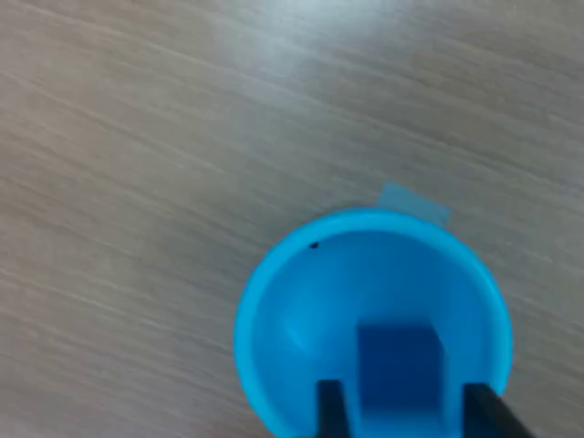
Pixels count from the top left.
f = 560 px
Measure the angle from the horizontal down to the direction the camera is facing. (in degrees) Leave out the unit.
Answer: 79
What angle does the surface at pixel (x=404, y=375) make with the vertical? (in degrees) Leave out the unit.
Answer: 23
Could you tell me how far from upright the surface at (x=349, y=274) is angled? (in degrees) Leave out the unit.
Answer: 88
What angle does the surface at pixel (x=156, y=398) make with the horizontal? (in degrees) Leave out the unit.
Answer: 0
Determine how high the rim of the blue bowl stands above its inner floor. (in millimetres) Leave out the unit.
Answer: 69
